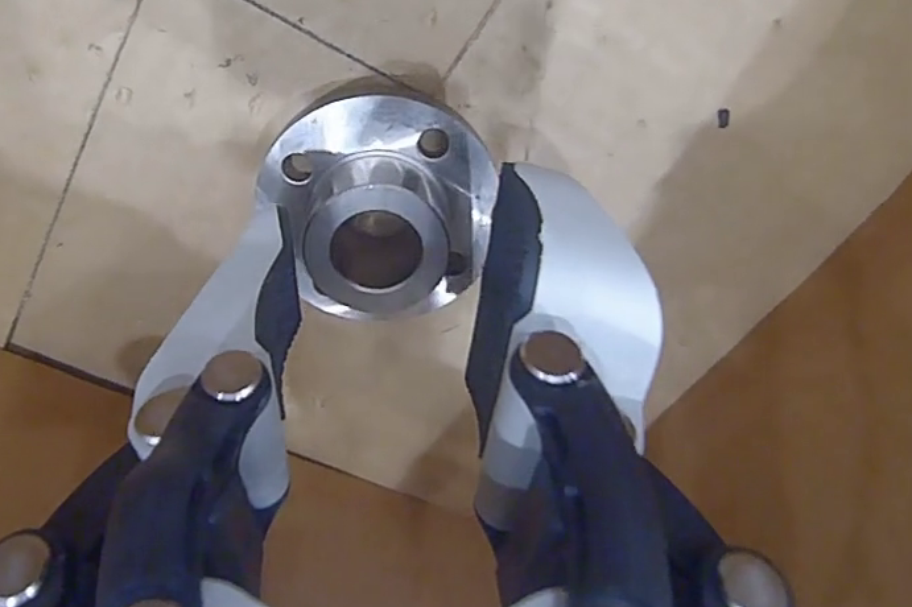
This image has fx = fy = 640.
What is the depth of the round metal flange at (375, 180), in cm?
13.5
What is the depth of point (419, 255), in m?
0.132
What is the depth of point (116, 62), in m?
0.127
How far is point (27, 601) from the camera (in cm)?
6.4
